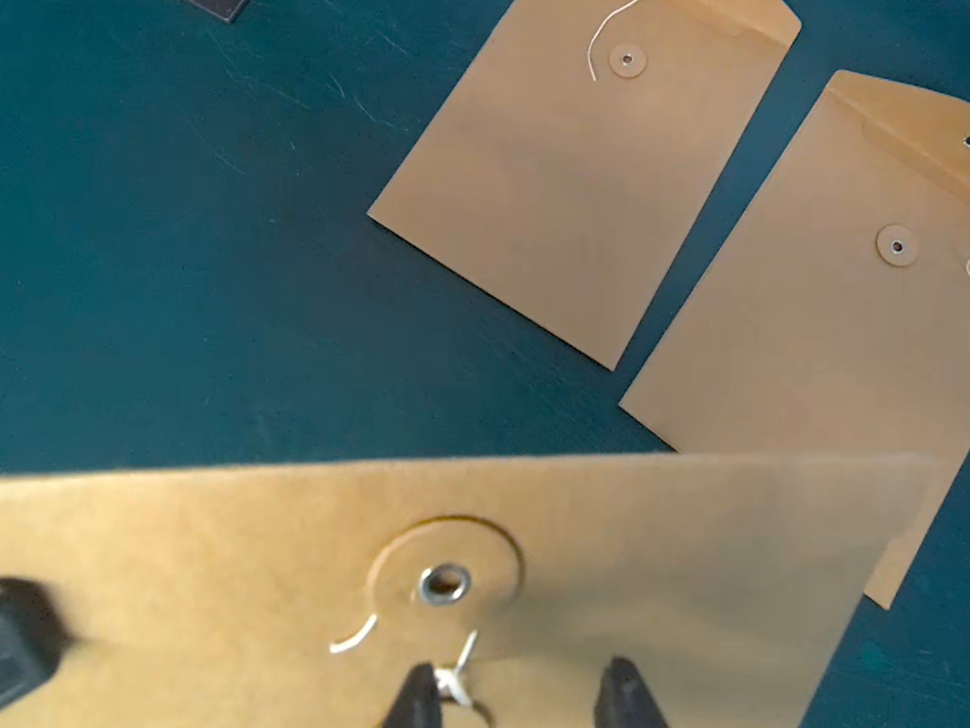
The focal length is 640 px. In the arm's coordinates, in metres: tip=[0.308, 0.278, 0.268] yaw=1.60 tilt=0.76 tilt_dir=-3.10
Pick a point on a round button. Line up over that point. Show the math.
Round button: at (896, 244)
Where the gripper would land: (514, 683)
Gap right in the image ≈ 0.230 m
Gap up in the image ≈ 0.187 m
Image right, in the arm's axes = (cos(yaw), sin(yaw)) = (cos(1.60), sin(1.60)) = (-0.029, 1.000)
Image up, in the arm's axes = (-sin(yaw), cos(yaw)) = (-1.000, -0.029)
Move = gap right × image right + gap up × image up = 0.230 × (-0.029, 1.000) + 0.187 × (-1.000, -0.029) = (-0.194, 0.225) m
New position = tip + move = (0.308, 0.278) + (-0.194, 0.225) = (0.114, 0.503) m
Distance to move = √((-0.194)² + 0.225²) = 0.297 m
Lined up to begin with (within 0.02 m)? 0.297 ≥ 0.02, so no
